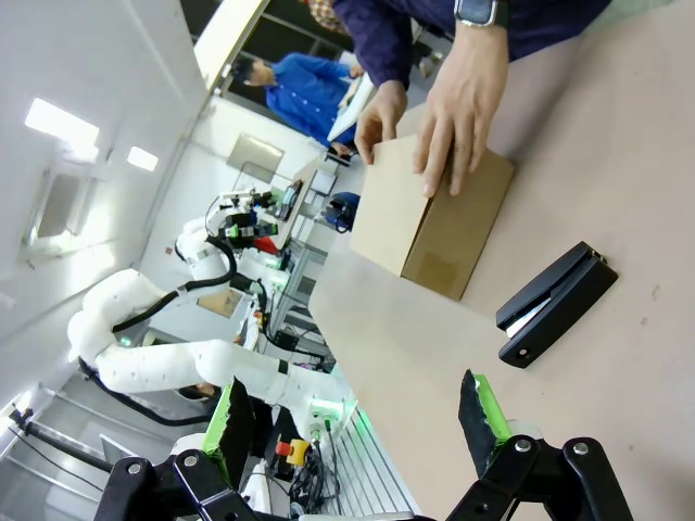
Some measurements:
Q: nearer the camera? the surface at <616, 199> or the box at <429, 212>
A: surface at <616, 199>
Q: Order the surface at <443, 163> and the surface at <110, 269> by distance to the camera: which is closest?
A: surface at <443, 163>
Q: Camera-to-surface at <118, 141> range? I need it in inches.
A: 125.1
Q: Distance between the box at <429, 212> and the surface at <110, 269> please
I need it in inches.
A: 198.1
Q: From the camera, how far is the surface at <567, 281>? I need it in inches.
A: 11.0
